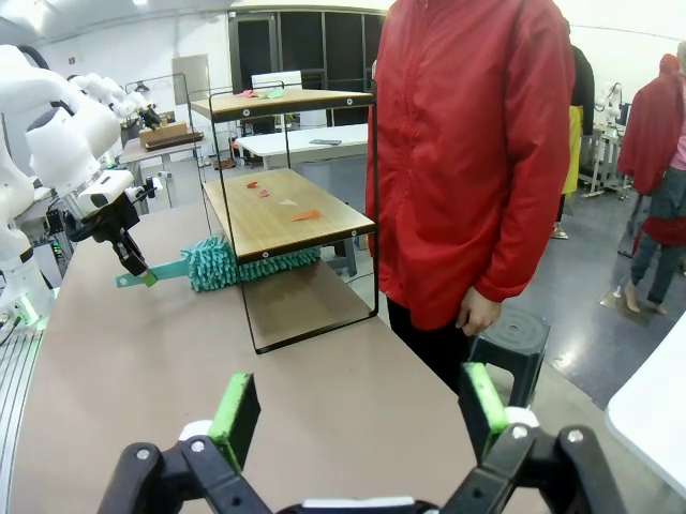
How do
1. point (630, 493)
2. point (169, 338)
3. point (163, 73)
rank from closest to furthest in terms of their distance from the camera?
point (169, 338), point (630, 493), point (163, 73)

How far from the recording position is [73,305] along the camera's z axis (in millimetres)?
669

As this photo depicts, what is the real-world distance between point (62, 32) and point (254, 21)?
3293mm

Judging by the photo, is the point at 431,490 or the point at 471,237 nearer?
the point at 431,490

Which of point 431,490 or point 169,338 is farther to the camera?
point 169,338

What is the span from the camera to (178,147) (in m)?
2.161

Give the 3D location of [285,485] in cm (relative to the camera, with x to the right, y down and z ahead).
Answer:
(-6.1, 23.1, 36.0)

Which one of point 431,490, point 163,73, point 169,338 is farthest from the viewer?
point 163,73

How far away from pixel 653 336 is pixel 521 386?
3.668 ft

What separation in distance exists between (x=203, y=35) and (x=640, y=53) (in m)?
6.772

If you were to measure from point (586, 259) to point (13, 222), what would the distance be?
299.2cm

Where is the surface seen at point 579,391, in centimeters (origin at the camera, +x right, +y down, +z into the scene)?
(99.3, 52.2, 135.0)

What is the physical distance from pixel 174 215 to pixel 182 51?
5.660m

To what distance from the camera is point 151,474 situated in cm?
8.1

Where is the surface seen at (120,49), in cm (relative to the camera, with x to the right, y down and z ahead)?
(-345.5, -338.3, 460.4)

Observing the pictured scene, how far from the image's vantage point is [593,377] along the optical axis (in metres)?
1.398

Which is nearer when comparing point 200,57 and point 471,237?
point 471,237

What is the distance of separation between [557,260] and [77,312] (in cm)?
258.9

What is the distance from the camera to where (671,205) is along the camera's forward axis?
143.0 cm

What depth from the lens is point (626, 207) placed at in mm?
3192

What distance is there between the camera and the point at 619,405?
0.404m

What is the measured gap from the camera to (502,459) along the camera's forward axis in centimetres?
8.2

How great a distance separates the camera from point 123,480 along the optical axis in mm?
76
